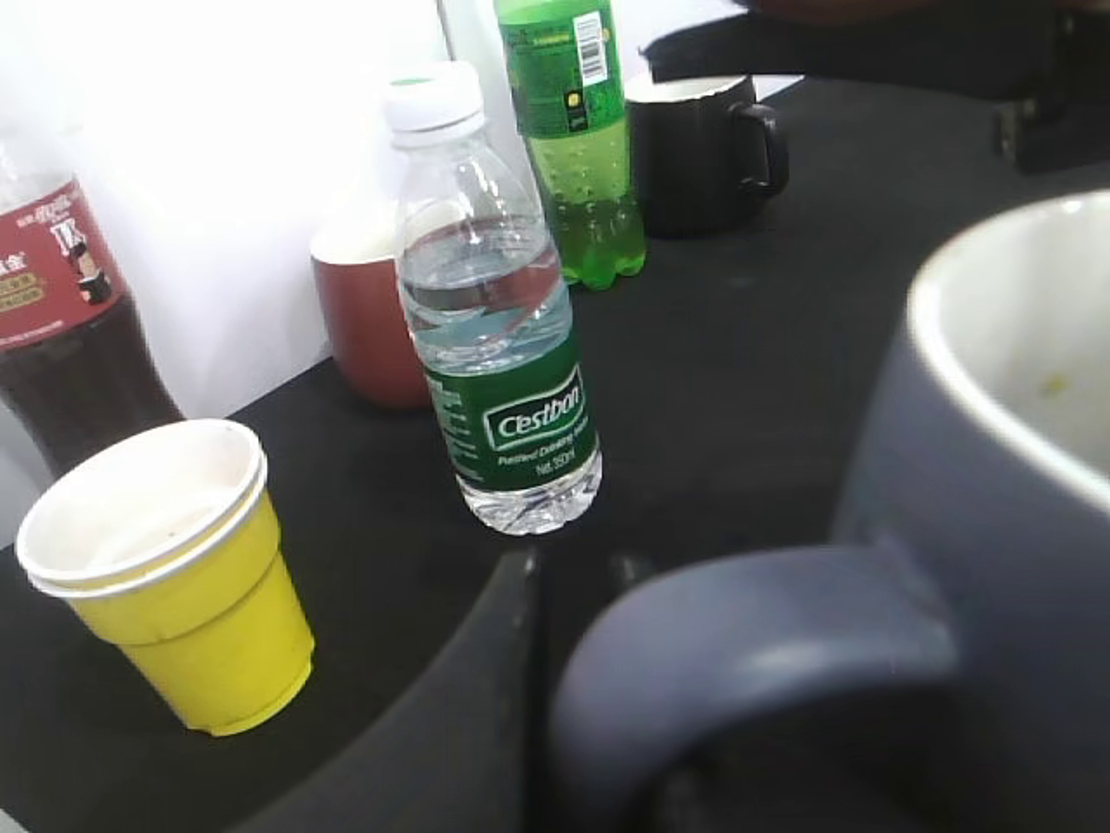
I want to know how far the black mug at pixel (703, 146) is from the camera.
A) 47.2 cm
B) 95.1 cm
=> A
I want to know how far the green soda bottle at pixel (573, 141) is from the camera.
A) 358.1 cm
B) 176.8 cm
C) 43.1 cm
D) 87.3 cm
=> C
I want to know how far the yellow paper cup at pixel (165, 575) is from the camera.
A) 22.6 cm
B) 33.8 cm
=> A
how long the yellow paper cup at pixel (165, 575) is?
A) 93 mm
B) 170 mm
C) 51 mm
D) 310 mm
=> A
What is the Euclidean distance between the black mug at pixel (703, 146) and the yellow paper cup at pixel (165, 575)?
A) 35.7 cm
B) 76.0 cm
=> A
